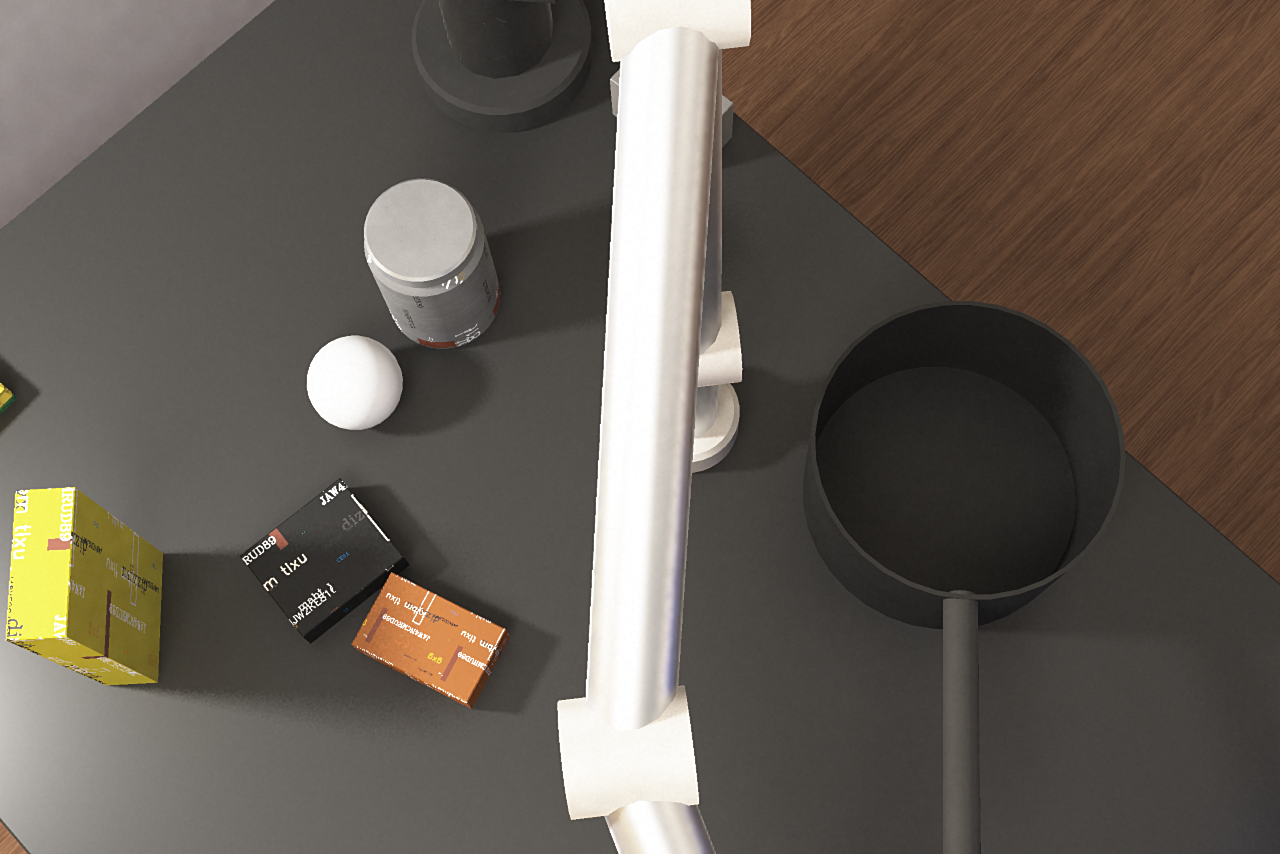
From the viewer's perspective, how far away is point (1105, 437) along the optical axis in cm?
106.0

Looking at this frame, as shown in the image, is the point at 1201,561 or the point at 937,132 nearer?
the point at 1201,561

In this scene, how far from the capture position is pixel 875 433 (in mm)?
1153

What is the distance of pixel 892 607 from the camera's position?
1.084 meters

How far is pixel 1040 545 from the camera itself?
3.693ft

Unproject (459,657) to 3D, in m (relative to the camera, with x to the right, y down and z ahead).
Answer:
(-0.121, 0.155, 1.088)

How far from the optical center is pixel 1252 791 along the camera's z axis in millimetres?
1075

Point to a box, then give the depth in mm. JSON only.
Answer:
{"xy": [324, 561], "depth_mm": 1112}

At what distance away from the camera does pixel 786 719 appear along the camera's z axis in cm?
109.8

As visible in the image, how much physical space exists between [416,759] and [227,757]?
129 millimetres

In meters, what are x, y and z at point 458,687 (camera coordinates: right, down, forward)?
(-0.121, 0.174, 1.082)

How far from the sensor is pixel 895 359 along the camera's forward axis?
114.0 cm

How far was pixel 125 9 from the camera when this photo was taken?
139.3 cm

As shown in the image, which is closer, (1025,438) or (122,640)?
(122,640)

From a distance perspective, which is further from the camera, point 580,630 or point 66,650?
point 580,630

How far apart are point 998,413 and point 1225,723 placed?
0.259 meters

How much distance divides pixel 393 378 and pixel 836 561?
0.331 metres

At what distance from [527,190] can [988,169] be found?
872 mm
